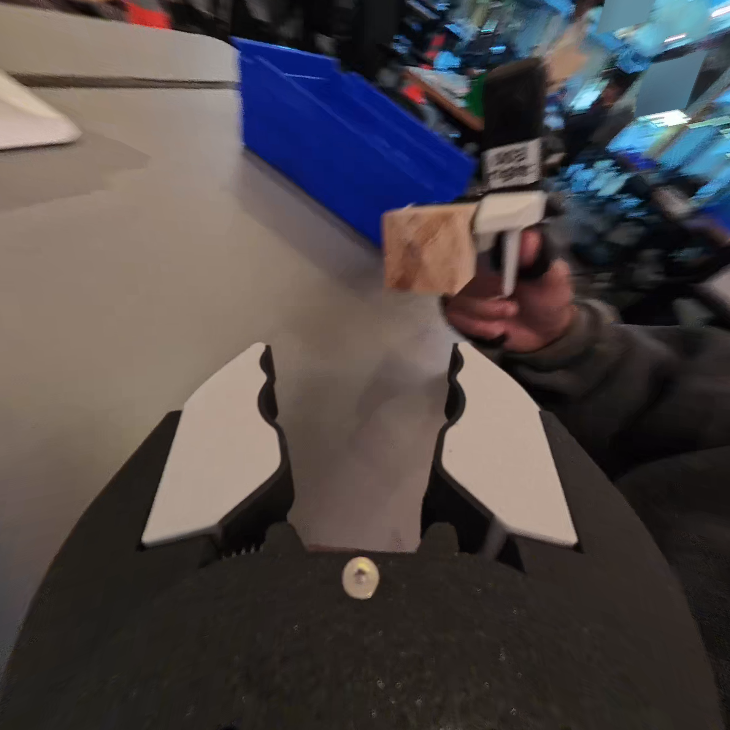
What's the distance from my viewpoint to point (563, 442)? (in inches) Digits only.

3.1

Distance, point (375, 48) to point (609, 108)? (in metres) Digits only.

2.683

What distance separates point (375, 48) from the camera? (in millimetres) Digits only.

1606

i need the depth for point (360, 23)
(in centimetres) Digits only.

156.9

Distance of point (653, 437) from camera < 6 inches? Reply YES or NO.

NO.

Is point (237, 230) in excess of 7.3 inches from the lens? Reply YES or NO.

YES.

